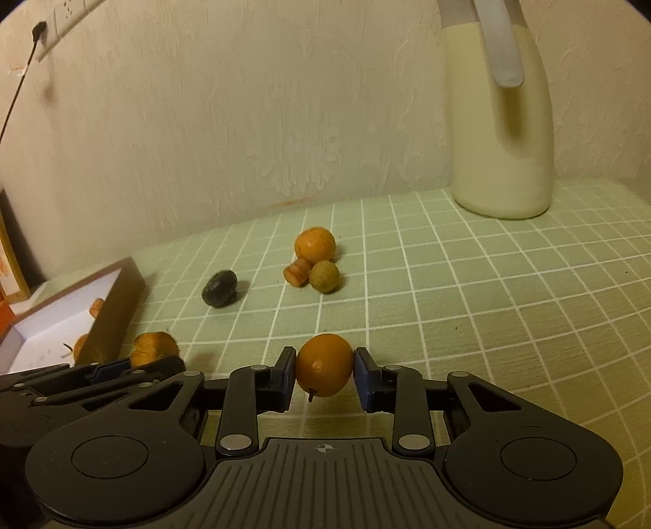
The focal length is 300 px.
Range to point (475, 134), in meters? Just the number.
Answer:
0.25
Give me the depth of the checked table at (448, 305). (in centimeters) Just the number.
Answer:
21
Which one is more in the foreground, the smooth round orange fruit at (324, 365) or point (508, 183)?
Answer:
smooth round orange fruit at (324, 365)
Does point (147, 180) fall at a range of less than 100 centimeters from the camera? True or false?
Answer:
True
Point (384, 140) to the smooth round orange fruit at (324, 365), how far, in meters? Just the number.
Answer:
0.35
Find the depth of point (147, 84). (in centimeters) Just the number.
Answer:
33
